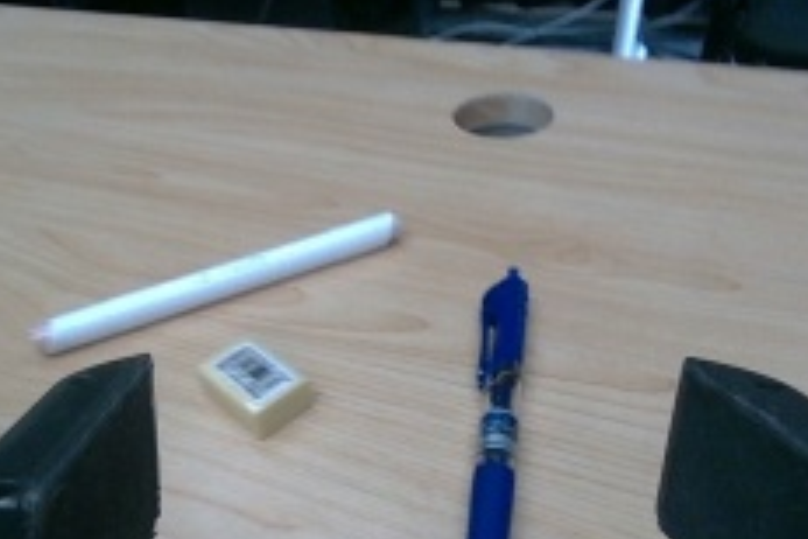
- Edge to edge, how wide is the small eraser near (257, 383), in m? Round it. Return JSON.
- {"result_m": 0.02}
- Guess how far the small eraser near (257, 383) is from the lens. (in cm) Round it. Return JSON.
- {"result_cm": 24}
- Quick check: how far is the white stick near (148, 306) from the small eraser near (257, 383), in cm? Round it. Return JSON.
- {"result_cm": 7}
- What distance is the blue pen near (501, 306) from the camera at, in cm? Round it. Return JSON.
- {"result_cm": 26}
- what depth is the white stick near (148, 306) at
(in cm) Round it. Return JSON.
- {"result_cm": 28}
